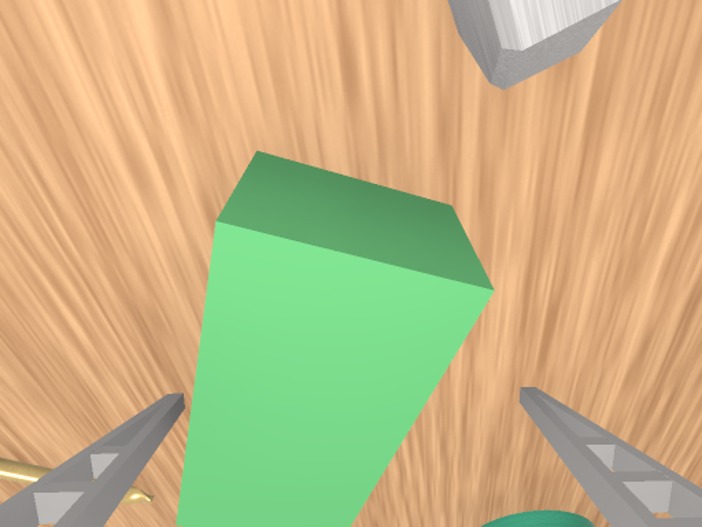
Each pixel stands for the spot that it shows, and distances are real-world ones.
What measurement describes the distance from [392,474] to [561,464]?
0.07 meters

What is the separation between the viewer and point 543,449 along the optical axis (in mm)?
164

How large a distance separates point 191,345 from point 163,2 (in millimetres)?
94

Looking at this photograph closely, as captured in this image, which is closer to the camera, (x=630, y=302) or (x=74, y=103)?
(x=74, y=103)

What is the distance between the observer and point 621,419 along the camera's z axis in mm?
154

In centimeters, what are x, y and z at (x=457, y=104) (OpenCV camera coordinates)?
(2.4, -3.5, 9.1)

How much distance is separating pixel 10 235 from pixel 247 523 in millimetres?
104

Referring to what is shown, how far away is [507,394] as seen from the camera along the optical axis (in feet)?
0.48

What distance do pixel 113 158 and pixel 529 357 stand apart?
0.13 metres

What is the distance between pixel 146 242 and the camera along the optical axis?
110mm

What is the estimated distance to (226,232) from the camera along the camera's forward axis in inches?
2.65

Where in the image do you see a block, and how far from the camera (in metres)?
[318,343], 0.081 metres

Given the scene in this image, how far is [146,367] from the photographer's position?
0.14 m

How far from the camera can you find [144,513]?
0.19 m

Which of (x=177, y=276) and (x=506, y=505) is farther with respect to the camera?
(x=506, y=505)

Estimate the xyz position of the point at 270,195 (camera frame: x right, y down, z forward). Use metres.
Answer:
(-0.016, -0.013, 0.079)

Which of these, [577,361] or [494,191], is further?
[577,361]

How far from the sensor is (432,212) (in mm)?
97
